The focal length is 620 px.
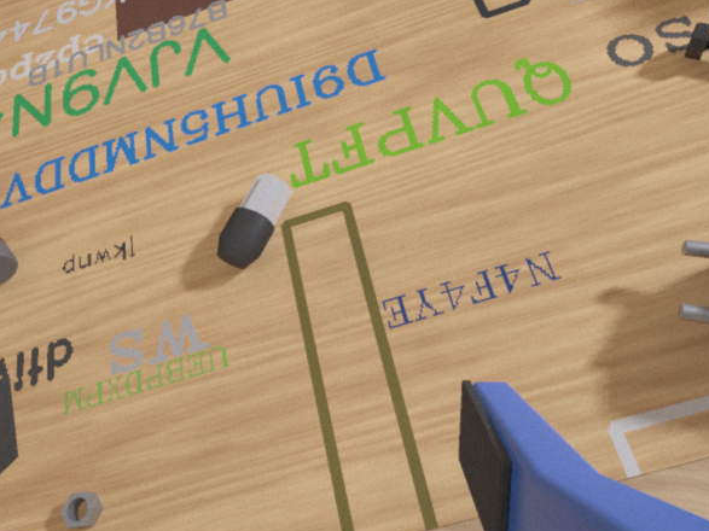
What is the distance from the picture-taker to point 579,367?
0.174m

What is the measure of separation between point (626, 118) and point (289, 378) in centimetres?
13.9

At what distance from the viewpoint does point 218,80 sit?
0.255 meters

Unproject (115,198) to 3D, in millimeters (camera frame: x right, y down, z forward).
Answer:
(-93, -26, 239)

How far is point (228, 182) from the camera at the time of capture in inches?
9.05

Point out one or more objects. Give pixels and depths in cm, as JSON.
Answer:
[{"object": "plug", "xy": [253, 222], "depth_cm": 20.4}, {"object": "nut", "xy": [74, 506], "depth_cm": 18.5}, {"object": "bolt", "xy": [707, 42], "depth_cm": 20.2}]

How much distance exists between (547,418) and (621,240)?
0.195 ft

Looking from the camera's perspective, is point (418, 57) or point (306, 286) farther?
point (418, 57)

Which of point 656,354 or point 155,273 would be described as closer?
point 656,354

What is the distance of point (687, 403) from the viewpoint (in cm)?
16.4

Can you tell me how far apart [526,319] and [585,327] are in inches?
0.65

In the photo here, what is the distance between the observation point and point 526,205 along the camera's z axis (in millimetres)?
199

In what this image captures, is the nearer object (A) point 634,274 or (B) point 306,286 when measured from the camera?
(A) point 634,274

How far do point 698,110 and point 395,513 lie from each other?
15.8 centimetres

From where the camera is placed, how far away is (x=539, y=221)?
0.643 ft

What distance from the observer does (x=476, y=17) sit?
0.239 meters

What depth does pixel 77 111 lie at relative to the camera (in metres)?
0.265

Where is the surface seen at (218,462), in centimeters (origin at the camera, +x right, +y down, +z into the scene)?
(-4.1, 5.9, 18.4)
